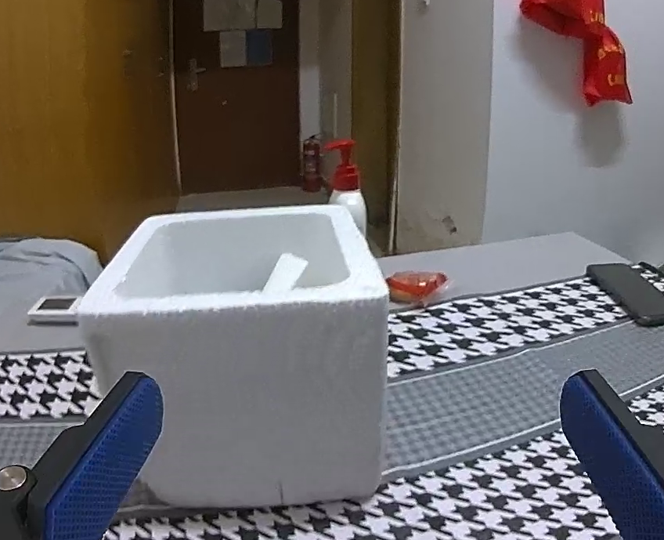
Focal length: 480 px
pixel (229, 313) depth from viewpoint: 24 cm
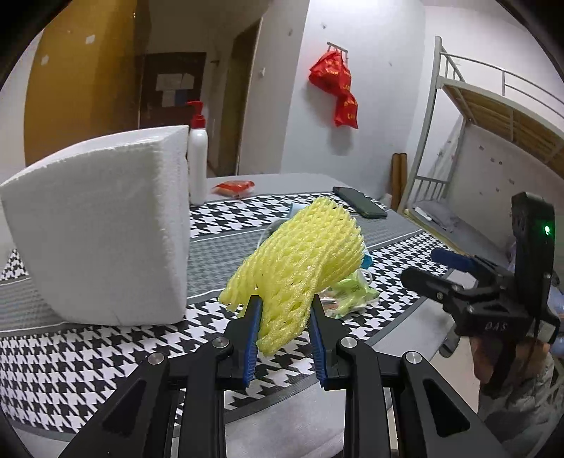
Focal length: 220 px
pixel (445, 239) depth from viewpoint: 114 cm
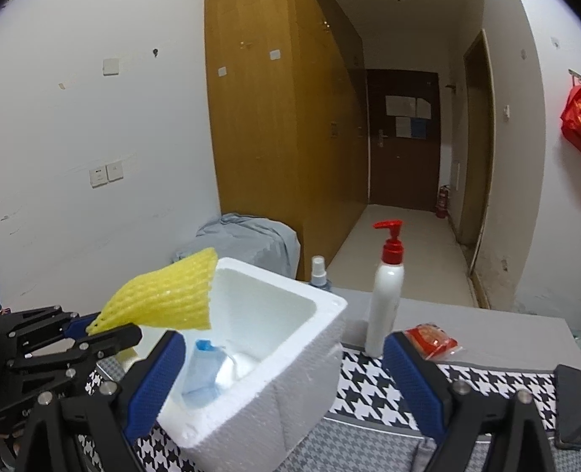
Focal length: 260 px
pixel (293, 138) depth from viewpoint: 133 cm
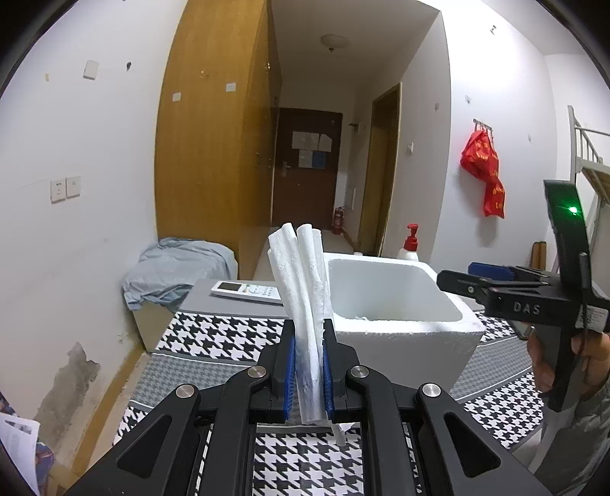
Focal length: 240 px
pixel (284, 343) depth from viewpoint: 9 cm
